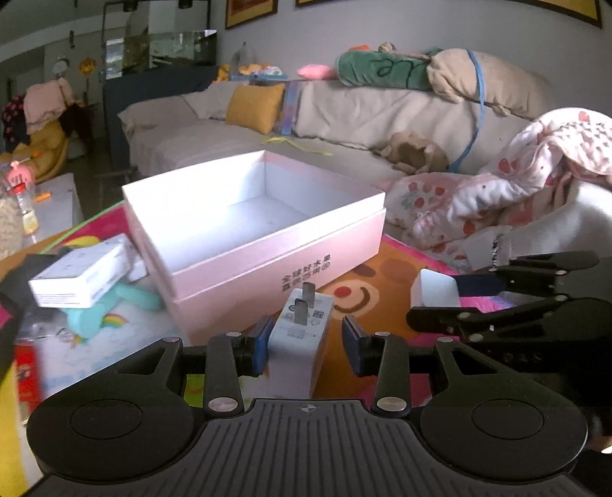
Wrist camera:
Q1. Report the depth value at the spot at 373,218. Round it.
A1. 25 centimeters.

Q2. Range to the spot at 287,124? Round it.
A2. 128 centimeters.

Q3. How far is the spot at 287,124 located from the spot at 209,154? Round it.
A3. 47 centimeters.

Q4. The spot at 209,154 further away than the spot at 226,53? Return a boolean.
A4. False

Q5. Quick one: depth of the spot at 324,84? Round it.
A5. 111 centimeters.

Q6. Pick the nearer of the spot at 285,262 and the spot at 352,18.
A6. The spot at 285,262.

